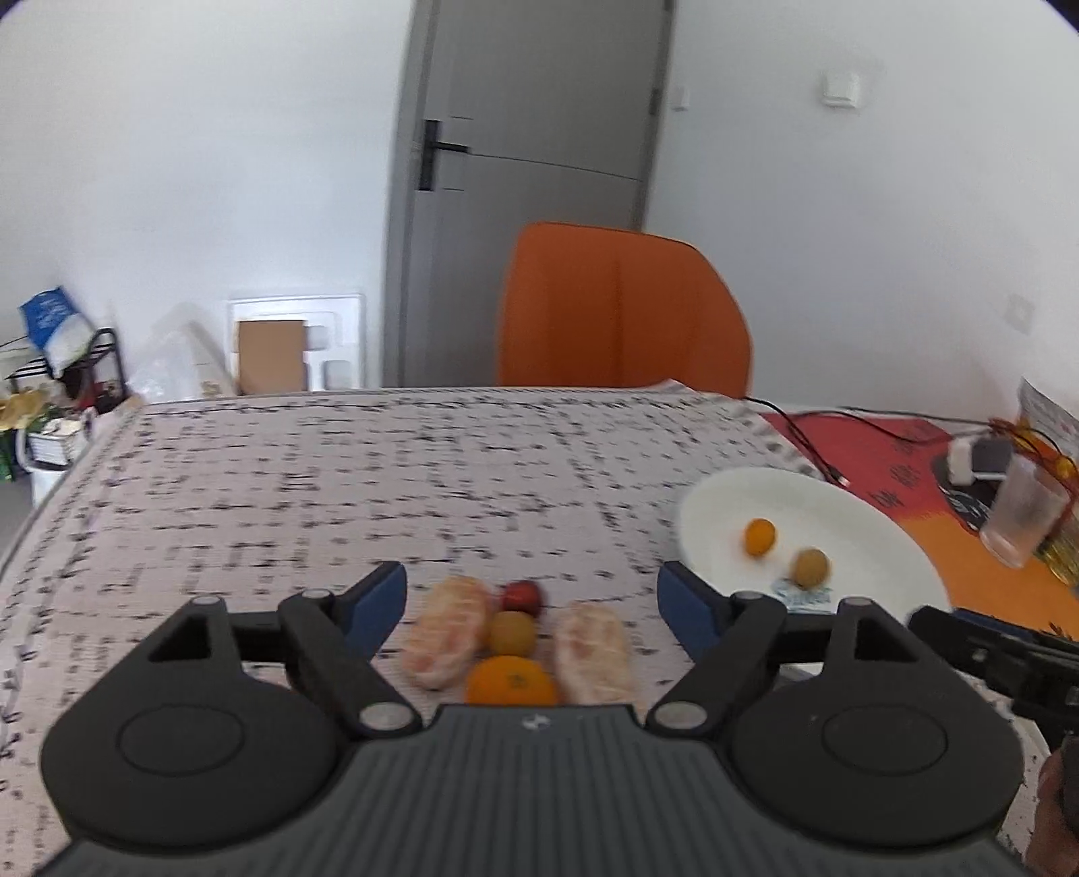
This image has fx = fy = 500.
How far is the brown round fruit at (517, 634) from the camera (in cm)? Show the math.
Actual span ≈ 2.2 cm
Edge pixels: (489, 631), (536, 636)
Span in the image = √((536 − 489)² + (636 − 631)²) = 47 px
Depth = focal length × actual span ÷ span in the image = 500 × 2.2 ÷ 47 = 23.4 cm
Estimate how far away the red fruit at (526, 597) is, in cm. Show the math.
Actual span ≈ 2.1 cm
Edge pixels: (501, 592), (543, 601)
Span in the image = √((543 − 501)² + (601 − 592)²) = 43 px
Depth = focal length × actual span ÷ span in the image = 500 × 2.1 ÷ 43 = 24.4 cm
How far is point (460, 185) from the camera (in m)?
1.429
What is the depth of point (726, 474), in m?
0.338
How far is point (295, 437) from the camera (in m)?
0.378
